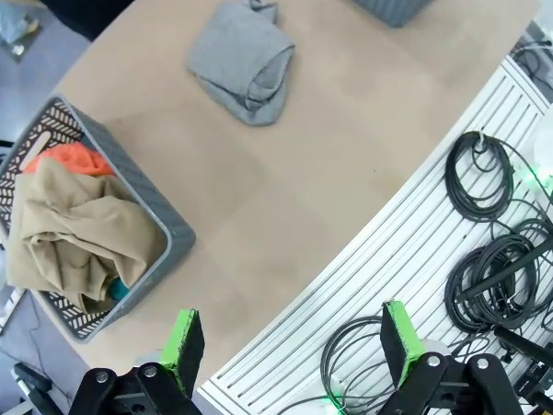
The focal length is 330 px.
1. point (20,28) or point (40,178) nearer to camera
Point (40,178)
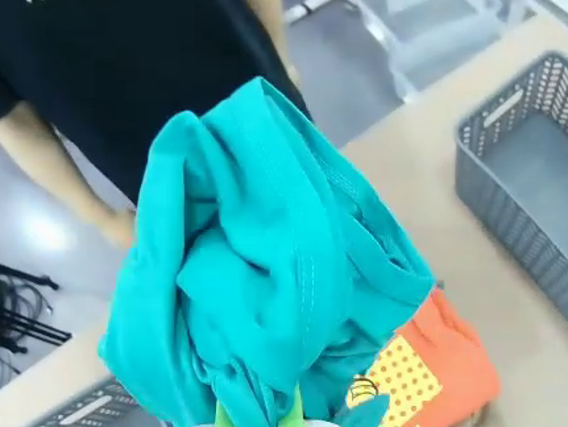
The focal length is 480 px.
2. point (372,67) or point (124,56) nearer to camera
Point (124,56)
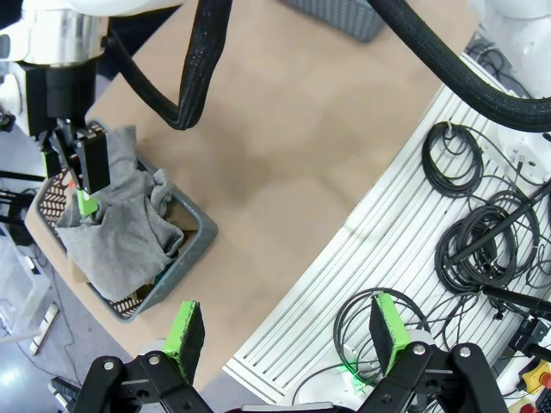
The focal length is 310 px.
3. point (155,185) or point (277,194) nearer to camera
Point (155,185)
